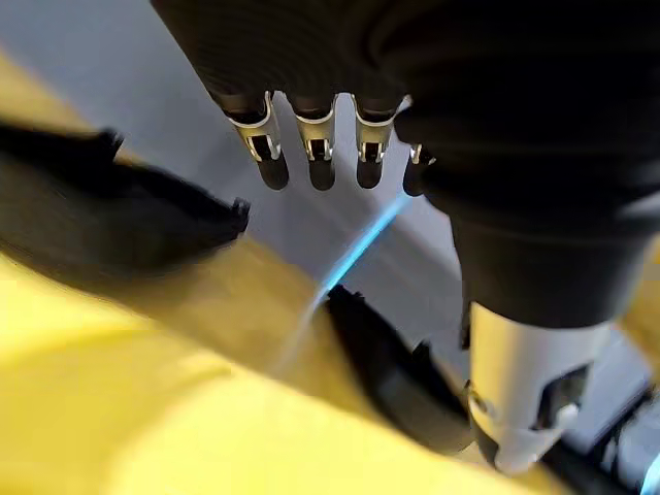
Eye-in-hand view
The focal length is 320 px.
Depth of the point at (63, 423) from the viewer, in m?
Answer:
around 0.110 meters
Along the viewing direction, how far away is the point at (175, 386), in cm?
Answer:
around 14.8 centimeters
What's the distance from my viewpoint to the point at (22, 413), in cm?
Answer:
around 10.4 centimeters
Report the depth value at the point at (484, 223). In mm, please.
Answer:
around 61 millimeters
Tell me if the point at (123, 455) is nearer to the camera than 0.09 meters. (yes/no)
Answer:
no
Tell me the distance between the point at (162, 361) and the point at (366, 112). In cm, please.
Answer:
around 15.2 centimeters
